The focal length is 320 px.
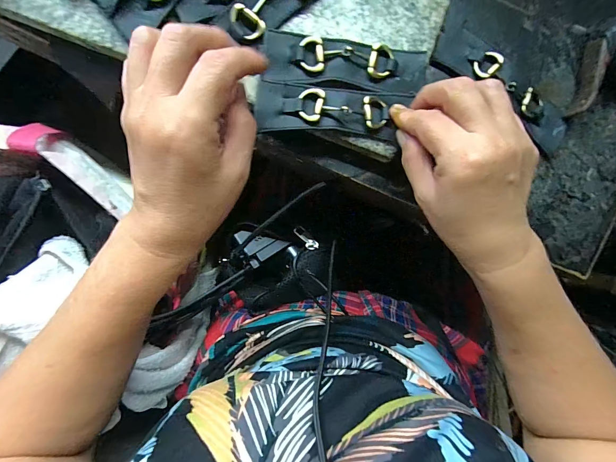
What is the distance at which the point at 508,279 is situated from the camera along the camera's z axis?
0.220 meters

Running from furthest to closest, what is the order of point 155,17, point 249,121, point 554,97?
point 554,97, point 155,17, point 249,121

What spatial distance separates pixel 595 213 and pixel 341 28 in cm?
28.1

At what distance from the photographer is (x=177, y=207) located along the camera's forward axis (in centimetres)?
18.1

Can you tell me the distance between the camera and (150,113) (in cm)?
16.2

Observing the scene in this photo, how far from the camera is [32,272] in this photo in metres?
0.272

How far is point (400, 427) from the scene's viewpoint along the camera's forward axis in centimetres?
20.7

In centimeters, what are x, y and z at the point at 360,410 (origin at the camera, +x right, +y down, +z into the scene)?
(3.8, 13.2, 23.3)

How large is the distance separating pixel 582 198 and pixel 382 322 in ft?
0.718

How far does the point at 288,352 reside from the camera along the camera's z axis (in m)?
0.297

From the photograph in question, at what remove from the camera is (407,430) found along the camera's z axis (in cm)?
20.5

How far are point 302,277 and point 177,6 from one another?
26.9 cm

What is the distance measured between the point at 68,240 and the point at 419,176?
0.322m

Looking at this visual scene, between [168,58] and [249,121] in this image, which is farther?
[249,121]

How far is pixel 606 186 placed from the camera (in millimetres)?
289

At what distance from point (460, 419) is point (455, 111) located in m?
0.200

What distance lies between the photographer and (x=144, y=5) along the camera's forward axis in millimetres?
225

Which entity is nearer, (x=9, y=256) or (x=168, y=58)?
(x=168, y=58)

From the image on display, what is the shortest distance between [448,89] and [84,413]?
1.089 ft

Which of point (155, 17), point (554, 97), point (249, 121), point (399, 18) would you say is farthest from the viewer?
point (554, 97)

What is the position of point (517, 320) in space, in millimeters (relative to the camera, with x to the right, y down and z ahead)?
(155, 66, 235)

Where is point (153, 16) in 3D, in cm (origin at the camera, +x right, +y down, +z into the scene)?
(-11.1, -15.5, 22.9)

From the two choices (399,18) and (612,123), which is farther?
(612,123)
